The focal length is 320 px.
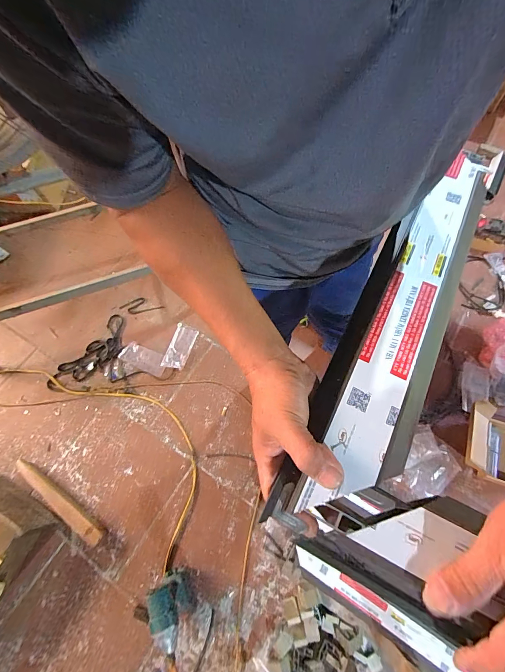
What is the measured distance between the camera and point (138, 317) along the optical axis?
135.6 cm

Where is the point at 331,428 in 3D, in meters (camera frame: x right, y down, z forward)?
(0.069, 0.081, 0.281)

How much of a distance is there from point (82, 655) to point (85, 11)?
133.5 centimetres

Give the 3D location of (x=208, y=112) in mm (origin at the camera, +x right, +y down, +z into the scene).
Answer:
(-27, -137, 197)

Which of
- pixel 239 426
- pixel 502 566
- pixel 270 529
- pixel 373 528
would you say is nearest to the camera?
pixel 502 566

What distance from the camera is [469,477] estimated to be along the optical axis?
3.472ft

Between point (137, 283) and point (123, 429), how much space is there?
0.63m

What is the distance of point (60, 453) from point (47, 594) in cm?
39.9

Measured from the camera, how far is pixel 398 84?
20.0 cm

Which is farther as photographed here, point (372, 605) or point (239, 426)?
point (239, 426)

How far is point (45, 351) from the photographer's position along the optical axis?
4.254ft

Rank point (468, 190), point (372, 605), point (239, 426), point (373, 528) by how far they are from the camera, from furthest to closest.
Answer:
point (239, 426), point (372, 605), point (468, 190), point (373, 528)

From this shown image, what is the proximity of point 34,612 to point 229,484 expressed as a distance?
65.0 centimetres

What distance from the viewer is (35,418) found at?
3.863ft

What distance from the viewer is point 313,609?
90.2cm

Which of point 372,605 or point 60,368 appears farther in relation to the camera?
point 60,368

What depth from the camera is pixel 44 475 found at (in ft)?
3.60

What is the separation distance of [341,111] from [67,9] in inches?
6.32

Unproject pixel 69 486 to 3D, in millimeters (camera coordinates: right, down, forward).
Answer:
(-608, 503, 1073)

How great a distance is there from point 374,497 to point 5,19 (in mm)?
371

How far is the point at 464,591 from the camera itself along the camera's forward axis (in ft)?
0.70

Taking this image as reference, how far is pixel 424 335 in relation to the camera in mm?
323

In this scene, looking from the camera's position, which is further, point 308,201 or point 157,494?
point 157,494
